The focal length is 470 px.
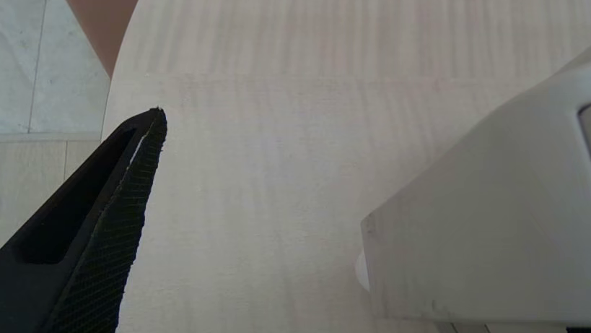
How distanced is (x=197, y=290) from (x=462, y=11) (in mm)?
207

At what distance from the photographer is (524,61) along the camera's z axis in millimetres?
260

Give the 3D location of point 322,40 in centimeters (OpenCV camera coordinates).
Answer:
(1.4, -6.8, 25.0)

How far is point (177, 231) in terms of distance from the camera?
213 millimetres

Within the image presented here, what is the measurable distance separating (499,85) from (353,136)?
0.089 metres

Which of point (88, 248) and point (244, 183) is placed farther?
point (244, 183)

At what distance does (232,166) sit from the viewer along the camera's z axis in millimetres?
224

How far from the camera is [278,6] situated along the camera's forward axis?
25.3cm

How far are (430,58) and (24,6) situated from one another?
112.8cm

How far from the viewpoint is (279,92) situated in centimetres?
23.8

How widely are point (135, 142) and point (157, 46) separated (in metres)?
0.143

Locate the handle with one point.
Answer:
(555,210)

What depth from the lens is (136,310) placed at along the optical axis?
202 millimetres

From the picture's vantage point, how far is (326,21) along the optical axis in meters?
0.253

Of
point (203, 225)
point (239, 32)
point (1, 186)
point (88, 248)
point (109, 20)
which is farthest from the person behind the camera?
point (1, 186)

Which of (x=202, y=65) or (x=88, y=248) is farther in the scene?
(x=202, y=65)

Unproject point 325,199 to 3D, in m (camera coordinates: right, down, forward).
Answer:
(0.015, 0.016, 0.226)

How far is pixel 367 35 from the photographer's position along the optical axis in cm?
25.4
